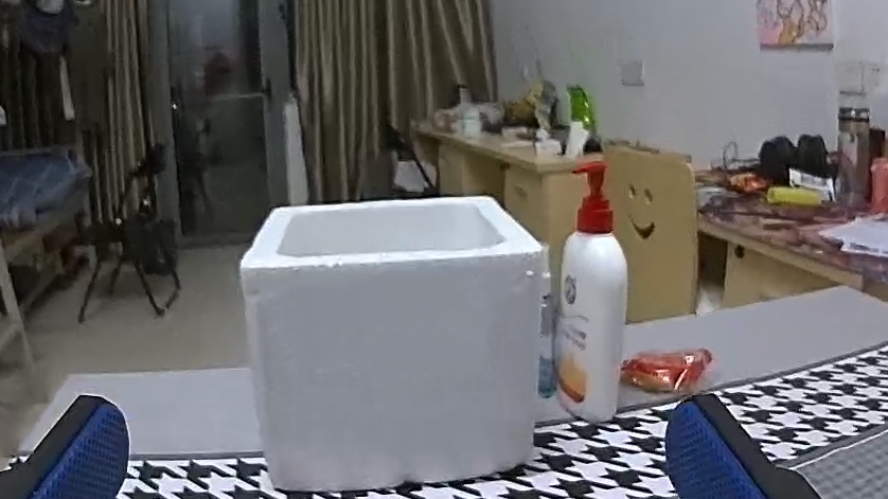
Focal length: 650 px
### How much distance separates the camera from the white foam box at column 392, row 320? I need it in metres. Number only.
0.376

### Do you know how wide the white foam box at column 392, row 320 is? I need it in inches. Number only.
6.8

